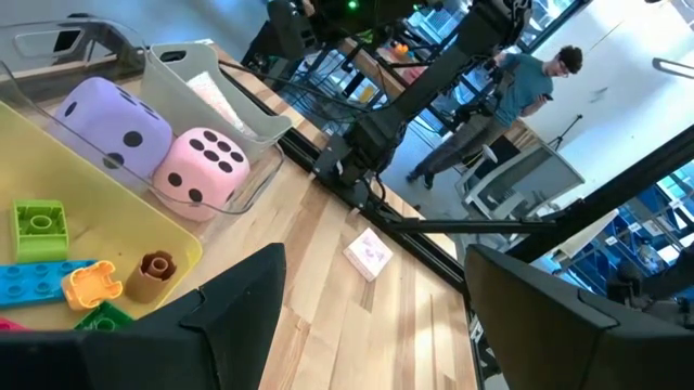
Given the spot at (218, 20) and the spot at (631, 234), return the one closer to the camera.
The spot at (218, 20)
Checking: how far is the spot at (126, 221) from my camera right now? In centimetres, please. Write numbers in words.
Thirty-three centimetres
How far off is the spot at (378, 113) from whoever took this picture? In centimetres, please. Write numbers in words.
Sixty-one centimetres
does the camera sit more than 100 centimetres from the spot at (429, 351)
No
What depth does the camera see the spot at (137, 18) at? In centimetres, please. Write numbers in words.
Two hundred eleven centimetres
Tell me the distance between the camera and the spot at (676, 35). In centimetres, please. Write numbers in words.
Three hundred twenty-five centimetres
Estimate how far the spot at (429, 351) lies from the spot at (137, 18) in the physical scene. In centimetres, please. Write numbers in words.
Two hundred forty-nine centimetres
